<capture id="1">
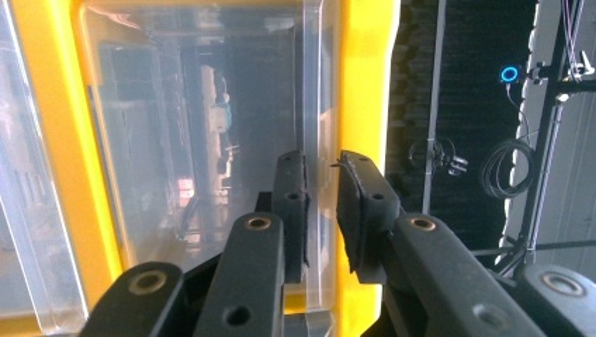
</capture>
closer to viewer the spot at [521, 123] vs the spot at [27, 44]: The spot at [27, 44]
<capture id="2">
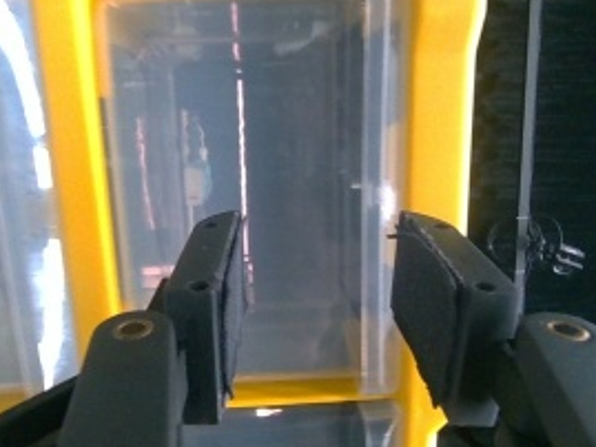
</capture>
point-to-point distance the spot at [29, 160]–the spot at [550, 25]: 2.395 meters
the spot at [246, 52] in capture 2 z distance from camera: 0.142 meters
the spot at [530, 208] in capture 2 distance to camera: 2.145 meters
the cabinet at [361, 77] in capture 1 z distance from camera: 0.084 meters
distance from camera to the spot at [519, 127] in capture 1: 2.169 meters
